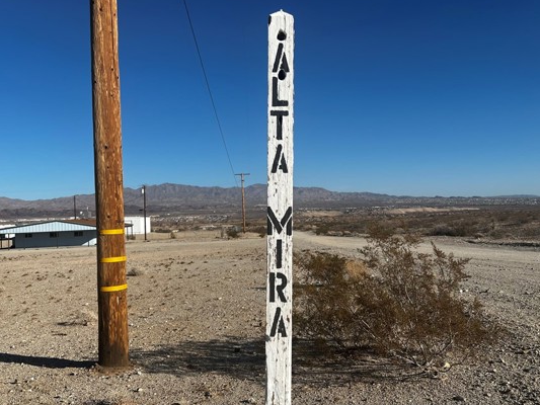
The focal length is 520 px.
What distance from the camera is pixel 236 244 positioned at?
40.3m

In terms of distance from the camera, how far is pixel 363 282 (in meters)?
6.98

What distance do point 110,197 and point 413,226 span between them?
178 ft

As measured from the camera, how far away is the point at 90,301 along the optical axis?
1367 centimetres

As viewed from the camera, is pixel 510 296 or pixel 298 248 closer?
pixel 510 296

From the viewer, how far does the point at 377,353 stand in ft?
22.4

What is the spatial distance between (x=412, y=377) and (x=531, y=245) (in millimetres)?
25031

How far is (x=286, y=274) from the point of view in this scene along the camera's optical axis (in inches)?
128

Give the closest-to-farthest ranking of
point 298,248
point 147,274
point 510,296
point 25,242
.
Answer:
point 510,296, point 147,274, point 298,248, point 25,242

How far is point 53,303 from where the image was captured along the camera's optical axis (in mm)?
13378

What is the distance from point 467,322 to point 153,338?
5168 mm

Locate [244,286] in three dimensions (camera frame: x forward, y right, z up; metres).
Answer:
(15.18, -0.73, -2.41)

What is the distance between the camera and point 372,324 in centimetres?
654

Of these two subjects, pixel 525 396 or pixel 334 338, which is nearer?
pixel 525 396

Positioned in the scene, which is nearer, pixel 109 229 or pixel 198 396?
pixel 198 396

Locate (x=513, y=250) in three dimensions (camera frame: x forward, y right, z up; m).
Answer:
(25.79, 12.19, -2.42)

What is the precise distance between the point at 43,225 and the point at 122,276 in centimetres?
5322

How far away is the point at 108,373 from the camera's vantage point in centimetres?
679

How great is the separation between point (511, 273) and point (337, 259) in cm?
1068

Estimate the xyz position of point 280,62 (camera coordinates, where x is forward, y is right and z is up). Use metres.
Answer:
(3.26, 0.06, 0.88)

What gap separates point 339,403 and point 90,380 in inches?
124

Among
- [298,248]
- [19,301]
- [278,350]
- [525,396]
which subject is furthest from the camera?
[298,248]

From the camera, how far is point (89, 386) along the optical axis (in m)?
6.35
